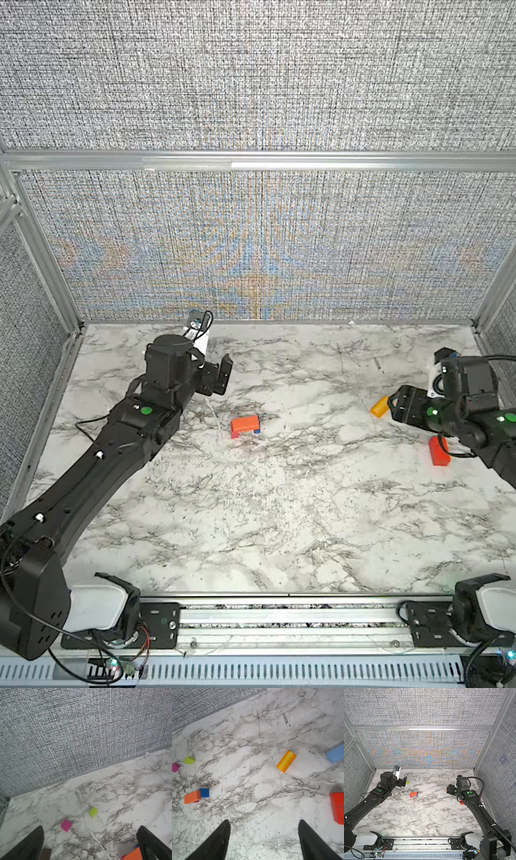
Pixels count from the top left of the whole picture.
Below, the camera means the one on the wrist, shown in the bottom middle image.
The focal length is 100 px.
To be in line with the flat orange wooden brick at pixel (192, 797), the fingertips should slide 24cm to the left.
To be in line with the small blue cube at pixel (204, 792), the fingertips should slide 21cm to the left.
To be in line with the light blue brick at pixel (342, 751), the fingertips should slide 19cm to the right.
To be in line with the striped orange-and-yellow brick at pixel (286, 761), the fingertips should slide 7cm to the right.
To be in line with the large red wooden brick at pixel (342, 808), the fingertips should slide 16cm to the right.
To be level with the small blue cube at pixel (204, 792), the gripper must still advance 22cm.
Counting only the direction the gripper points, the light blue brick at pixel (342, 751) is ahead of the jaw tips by 16cm.
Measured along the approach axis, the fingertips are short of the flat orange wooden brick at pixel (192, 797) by 19cm.
